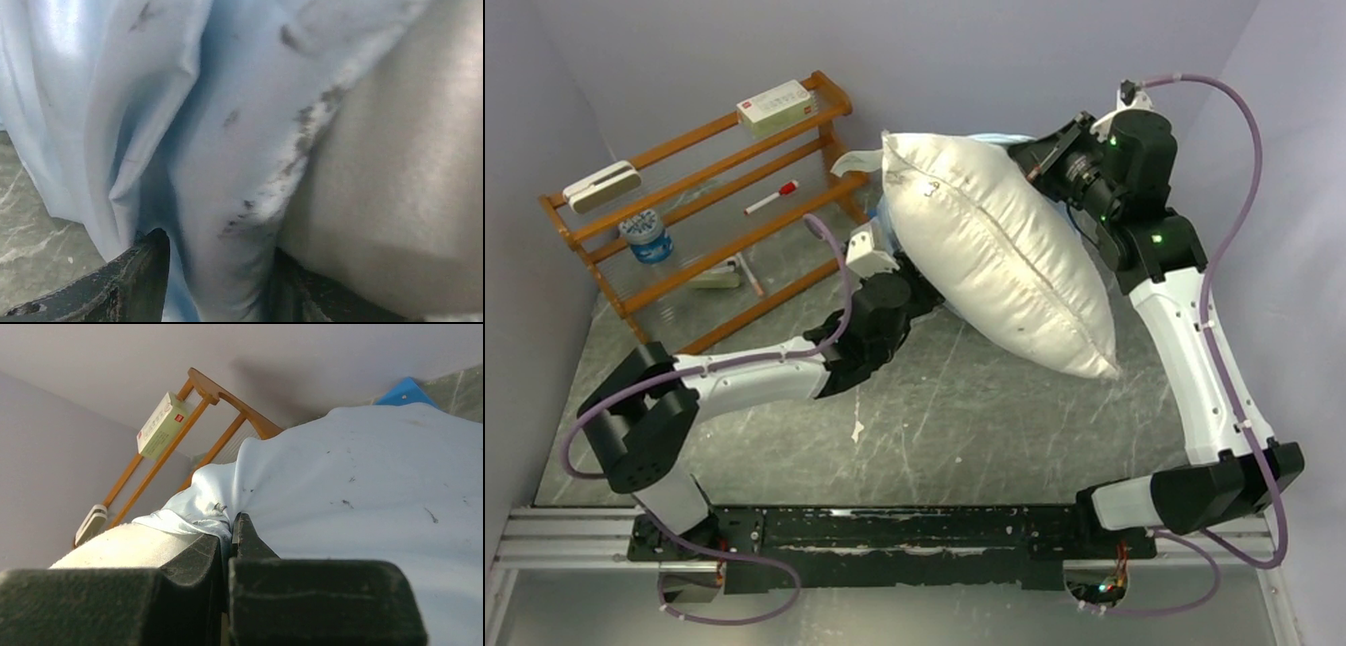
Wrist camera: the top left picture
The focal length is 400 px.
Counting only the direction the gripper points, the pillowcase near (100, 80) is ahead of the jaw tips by 0.018 metres.
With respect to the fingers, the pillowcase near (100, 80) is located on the left.
